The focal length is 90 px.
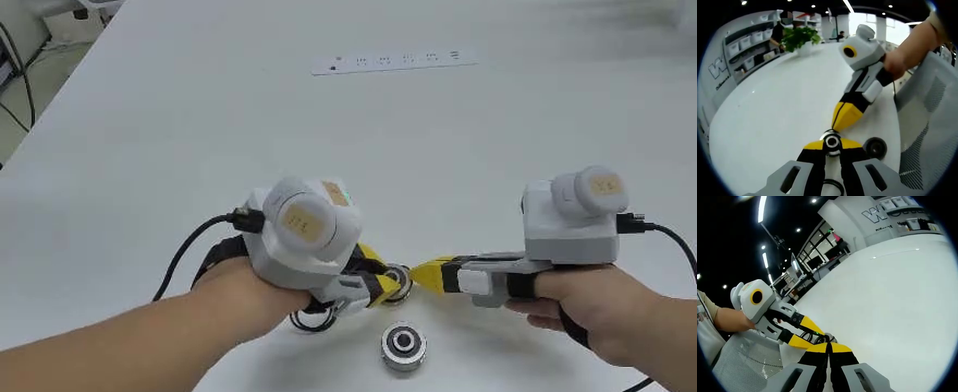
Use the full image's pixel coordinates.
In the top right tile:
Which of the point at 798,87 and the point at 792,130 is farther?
the point at 798,87

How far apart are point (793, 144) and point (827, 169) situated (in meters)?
0.076

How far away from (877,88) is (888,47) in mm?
4997

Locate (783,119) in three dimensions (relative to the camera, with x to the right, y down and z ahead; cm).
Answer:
(-11.0, 4.5, 17.8)

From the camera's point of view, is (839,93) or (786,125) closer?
(786,125)

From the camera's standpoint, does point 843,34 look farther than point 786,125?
Yes

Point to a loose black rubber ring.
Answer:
[833,187]

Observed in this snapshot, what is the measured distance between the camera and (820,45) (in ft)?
3.713

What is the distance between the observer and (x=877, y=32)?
9.640 ft

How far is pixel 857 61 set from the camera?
14.4 centimetres

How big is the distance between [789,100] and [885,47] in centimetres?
508.4

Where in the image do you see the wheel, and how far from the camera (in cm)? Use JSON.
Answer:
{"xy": [831, 142], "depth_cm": 11.9}

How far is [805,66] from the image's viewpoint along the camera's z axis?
1.407ft

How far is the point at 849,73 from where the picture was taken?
317 mm

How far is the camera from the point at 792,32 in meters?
0.480

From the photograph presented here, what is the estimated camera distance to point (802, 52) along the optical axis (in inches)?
24.20

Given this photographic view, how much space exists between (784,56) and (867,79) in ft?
3.888

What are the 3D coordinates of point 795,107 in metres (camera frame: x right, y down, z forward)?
(-0.089, 0.017, 0.206)

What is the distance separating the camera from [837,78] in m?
0.293
